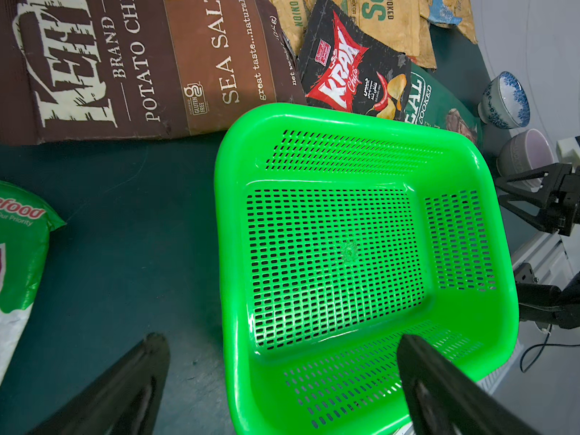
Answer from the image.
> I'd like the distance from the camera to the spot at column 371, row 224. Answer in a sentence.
The spot at column 371, row 224 has a depth from the camera of 34.7 centimeters.
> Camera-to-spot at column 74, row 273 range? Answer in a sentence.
Along the camera's viewing axis, the spot at column 74, row 273 is 20.5 centimeters out.
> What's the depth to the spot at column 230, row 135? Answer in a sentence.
The depth at the spot at column 230, row 135 is 18.7 centimeters.
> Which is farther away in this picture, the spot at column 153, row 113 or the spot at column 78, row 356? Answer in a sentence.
Between the spot at column 153, row 113 and the spot at column 78, row 356, the more distant from the lens is the spot at column 153, row 113.
